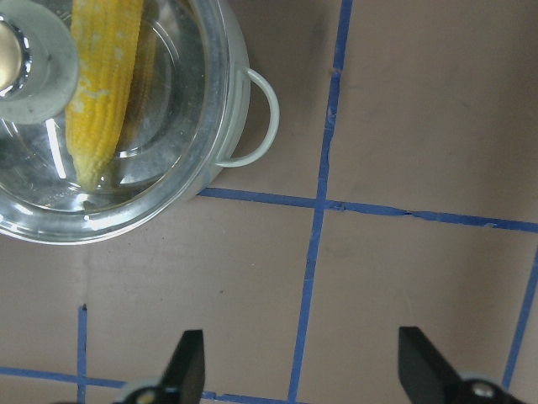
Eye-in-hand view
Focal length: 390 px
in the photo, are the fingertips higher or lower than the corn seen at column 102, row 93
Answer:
The fingertips are lower in the photo.
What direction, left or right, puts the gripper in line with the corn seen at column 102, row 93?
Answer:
Looks like left.
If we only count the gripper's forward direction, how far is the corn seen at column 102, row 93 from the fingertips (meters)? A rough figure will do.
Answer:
Something like 0.16 m.
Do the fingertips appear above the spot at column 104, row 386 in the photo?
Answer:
Yes.
